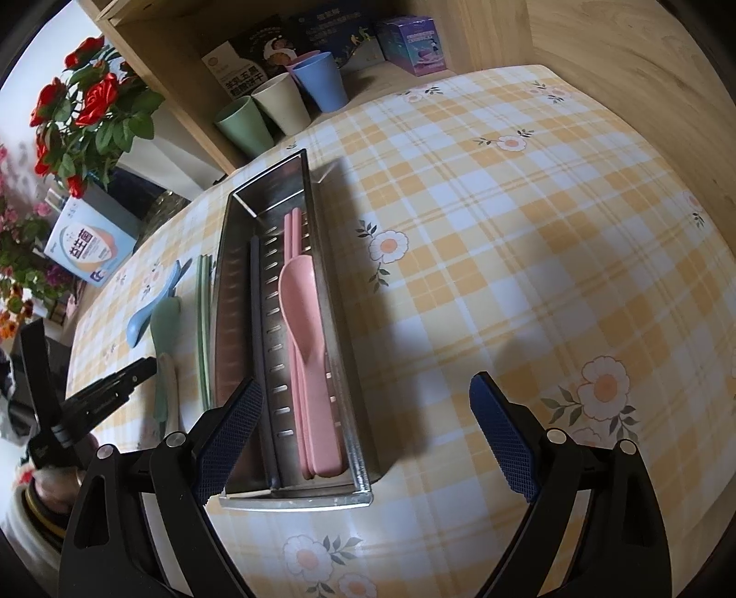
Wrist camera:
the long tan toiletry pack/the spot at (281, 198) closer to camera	Can't see any long tan toiletry pack
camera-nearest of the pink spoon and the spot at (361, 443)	The spot at (361, 443)
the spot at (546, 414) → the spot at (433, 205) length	0.169 m
